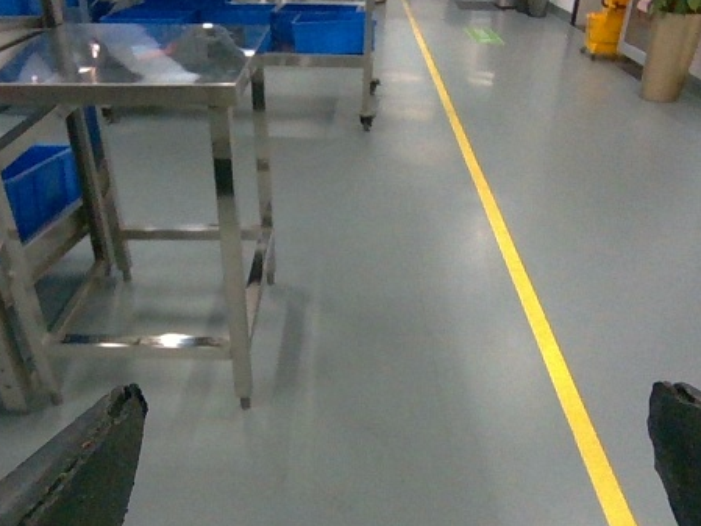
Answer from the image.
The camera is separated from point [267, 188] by 1.8 m.
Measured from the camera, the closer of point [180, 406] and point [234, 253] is point [234, 253].
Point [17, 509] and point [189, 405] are 1.5 m apart.
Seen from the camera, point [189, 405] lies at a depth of 1.5 m.
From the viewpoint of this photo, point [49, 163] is 1.8 m away.
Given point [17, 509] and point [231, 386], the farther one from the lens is point [231, 386].
